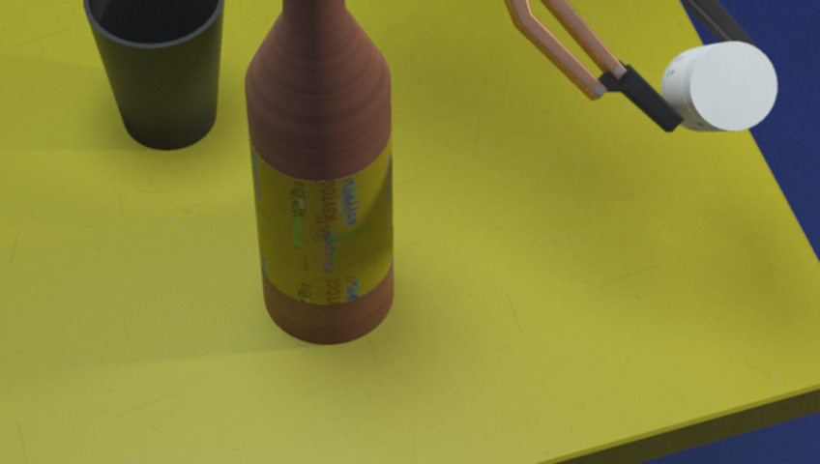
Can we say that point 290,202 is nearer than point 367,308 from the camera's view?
Yes

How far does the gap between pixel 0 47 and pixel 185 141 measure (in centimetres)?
14.7

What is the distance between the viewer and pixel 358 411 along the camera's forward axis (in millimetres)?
1313

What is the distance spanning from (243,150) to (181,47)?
0.350ft

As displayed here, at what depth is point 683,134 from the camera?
4.703ft

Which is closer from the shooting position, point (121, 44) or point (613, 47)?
point (121, 44)

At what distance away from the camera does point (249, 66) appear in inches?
47.79

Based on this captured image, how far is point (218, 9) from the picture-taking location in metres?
1.352

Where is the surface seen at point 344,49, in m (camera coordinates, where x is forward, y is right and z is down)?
(1.175, -0.033, -0.091)

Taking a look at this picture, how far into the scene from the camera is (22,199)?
140.5 centimetres

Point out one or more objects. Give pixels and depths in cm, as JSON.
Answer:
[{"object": "bottle", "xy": [720, 87], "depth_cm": 121.1}]

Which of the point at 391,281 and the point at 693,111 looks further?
the point at 391,281

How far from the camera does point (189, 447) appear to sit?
1.299 m

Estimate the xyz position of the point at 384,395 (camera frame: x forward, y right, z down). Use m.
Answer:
(1.319, -0.014, 0.092)

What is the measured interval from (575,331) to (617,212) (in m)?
0.091

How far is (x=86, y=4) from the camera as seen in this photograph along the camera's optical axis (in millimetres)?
1355

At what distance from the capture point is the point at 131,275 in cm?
137.1

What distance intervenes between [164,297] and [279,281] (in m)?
0.089
